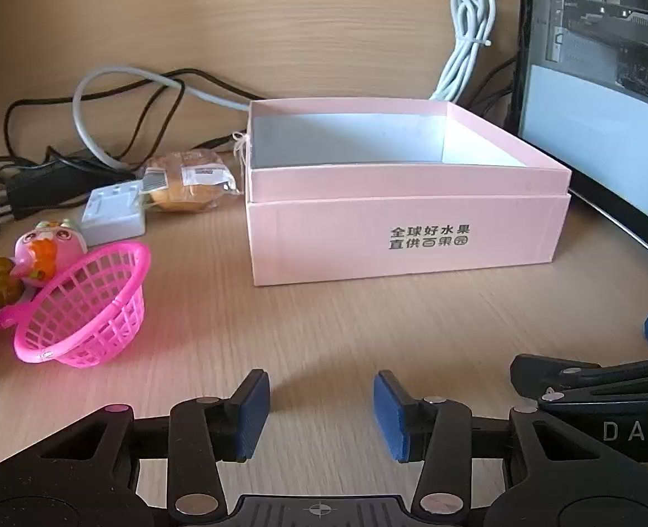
Question: Estimate the distance that separates the spot at (94, 29) and the spot at (206, 54).
(A) 4.9 in
(B) 7.0 in
(C) 14.1 in
(D) 9.9 in
Answer: A

Question: Estimate the distance that separates the spot at (228, 280) and the tabletop seen at (318, 328).
(A) 2.6 in
(B) 5.6 in
(C) 26.1 in
(D) 12.0 in
Answer: A

Question: Estimate the distance that separates the spot at (90, 341) and the spot at (276, 261).
(A) 9.0 in
(B) 4.2 in
Answer: B

Question: Estimate the distance that separates the spot at (333, 8) and the spot at (146, 60).
(A) 7.8 in
(B) 16.4 in
Answer: A

Question: How much more remote from the camera is the spot at (228, 280) than the tabletop seen at (318, 328)?
(A) 0.2 in
(B) 1.3 in
(C) 0.4 in
(D) 0.7 in
Answer: B

Question: In this picture, how far from the camera is the spot at (206, 54)?
(A) 5.6 in
(B) 3.4 in
(C) 14.7 in
(D) 9.0 in
Answer: C

Question: Less than 20 in from the camera: is that where the spot at (276, 261) is?
(A) Yes
(B) No
Answer: A

Question: which one is more distant the spot at (90, 341) or the spot at (333, 8)
(A) the spot at (90, 341)
(B) the spot at (333, 8)
Answer: B

